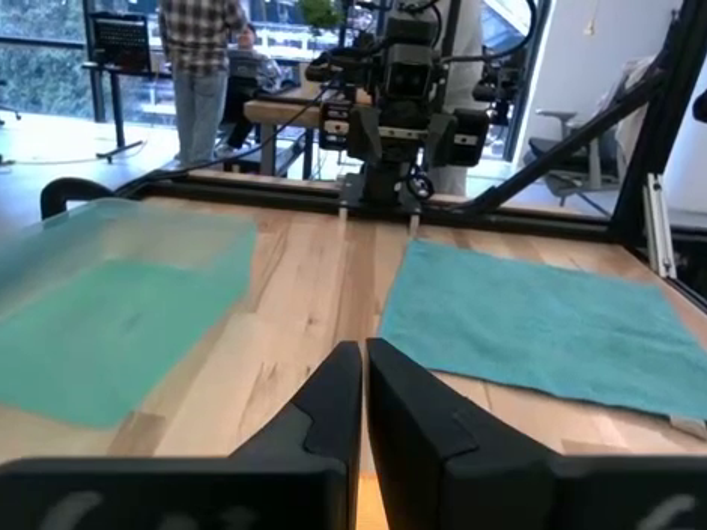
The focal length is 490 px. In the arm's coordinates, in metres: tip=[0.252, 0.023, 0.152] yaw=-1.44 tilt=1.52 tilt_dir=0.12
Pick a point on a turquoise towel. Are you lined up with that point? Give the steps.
Turquoise towel: at (572, 333)
Spot straight below the gripper: below the image
Gap right in the image ≈ 0.259 m
Gap up in the image ≈ 0.323 m
Image right, in the arm's axes = (cos(yaw), sin(yaw)) = (cos(-1.44), sin(-1.44)) = (0.130, -0.991)
Image up, in the arm's axes = (-sin(yaw), cos(yaw)) = (0.991, 0.130)
Move = gap right × image right + gap up × image up = 0.259 × (0.130, -0.991) + 0.323 × (0.991, 0.130) = (0.354, -0.215) m
Goal = tip + move = (0.252, 0.023) + (0.354, -0.215) = (0.606, -0.192) m
Length of the move = √(0.354² + (-0.215)²) = 0.414 m
Lined up (within 0.02 m)? 0.414 ≥ 0.02, so no
